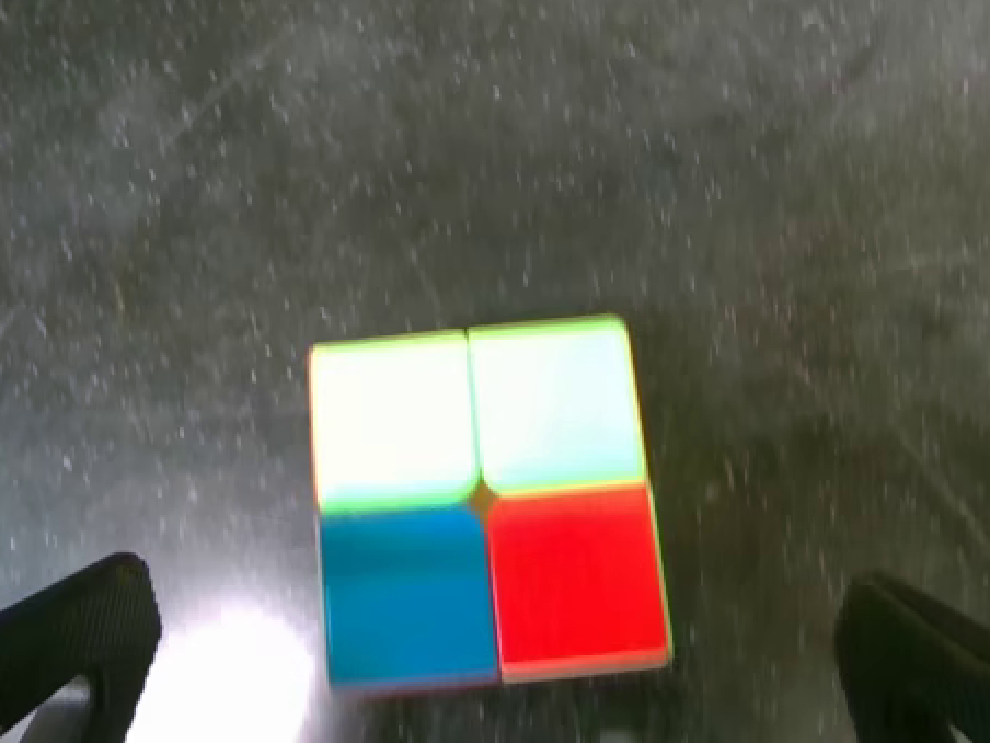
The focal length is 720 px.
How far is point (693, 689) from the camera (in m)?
0.148
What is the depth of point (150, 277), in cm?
16.9
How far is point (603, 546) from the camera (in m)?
0.105
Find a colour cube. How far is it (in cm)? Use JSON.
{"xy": [480, 465], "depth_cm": 10.8}
